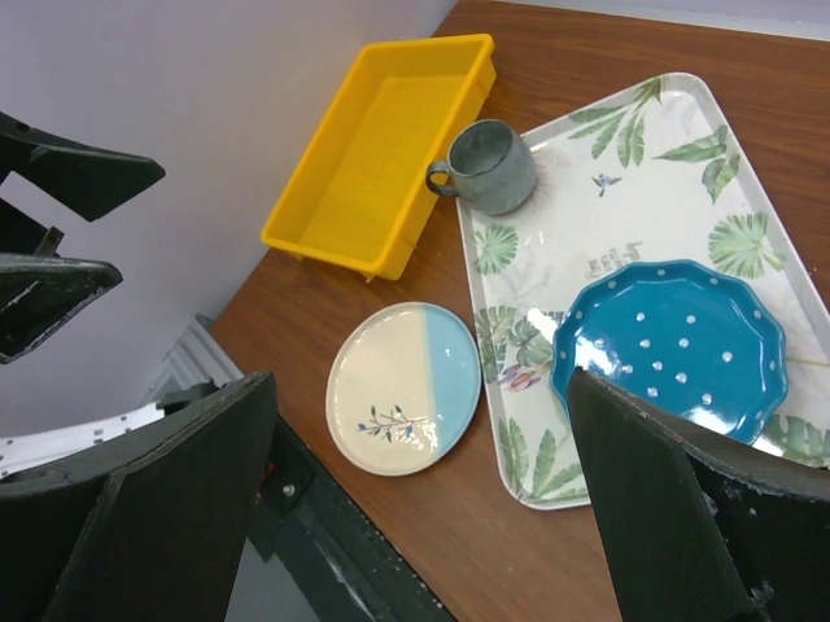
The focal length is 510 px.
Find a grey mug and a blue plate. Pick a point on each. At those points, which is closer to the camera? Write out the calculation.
Grey mug: at (488, 165), depth ≈ 59.4 cm
Blue plate: at (676, 331), depth ≈ 47.3 cm
Comparison: 47.3 < 59.4
Closer to the camera: blue plate
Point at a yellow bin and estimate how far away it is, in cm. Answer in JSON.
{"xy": [353, 207], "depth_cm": 77.2}
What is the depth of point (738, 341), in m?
0.445
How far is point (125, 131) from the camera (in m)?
0.648
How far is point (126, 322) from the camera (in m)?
0.766
